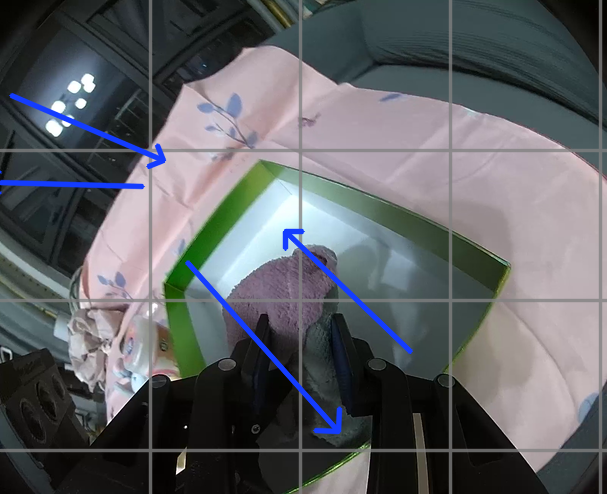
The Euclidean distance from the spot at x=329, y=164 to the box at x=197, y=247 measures 8.3 in.
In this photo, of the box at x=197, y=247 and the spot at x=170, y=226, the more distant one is the spot at x=170, y=226.
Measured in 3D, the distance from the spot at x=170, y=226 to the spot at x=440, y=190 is 23.7 in.
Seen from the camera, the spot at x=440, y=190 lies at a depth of 7.9 in.
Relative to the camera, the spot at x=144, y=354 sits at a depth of 7.2 in.
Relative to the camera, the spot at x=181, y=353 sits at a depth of 7.7 in.
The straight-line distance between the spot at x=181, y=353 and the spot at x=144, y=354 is 1.6 in.
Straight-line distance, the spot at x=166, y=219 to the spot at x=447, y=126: 25.0 in.
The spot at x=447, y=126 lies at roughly 9.1 in from the camera.
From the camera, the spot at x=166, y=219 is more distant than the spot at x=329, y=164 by 8.9 in.
